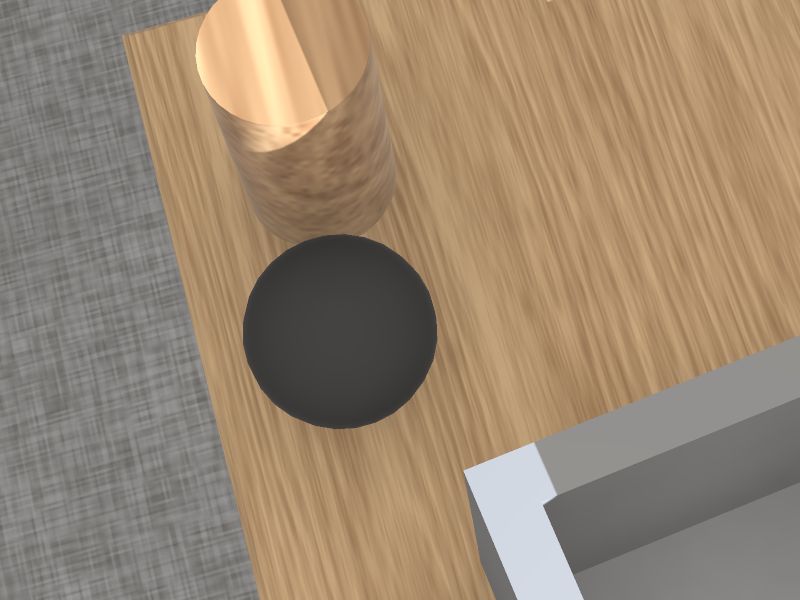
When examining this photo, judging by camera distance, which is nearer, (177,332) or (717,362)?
(717,362)

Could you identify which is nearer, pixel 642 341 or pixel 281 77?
pixel 281 77

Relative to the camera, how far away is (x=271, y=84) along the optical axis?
1.251 ft

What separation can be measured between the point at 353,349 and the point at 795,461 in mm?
95

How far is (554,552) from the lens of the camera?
0.332 meters

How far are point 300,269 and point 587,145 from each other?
88 mm

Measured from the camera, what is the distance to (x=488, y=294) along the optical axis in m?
0.431

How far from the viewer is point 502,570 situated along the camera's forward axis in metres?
0.340

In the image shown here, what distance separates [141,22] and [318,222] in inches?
39.33

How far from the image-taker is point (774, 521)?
15.87 inches

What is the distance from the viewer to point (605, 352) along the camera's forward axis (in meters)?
0.423

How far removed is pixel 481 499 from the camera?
33.6 cm

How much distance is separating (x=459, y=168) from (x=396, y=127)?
0.062 feet

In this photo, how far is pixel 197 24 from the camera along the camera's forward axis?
463 mm

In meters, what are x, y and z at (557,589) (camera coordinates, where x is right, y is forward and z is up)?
(0.028, 0.329, -0.052)

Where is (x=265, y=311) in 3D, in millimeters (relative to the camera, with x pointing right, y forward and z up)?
(-29, 393, -2)

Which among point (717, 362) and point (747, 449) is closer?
point (747, 449)

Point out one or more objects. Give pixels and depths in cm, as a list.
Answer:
- cylinder [300,113]: 37.8 cm
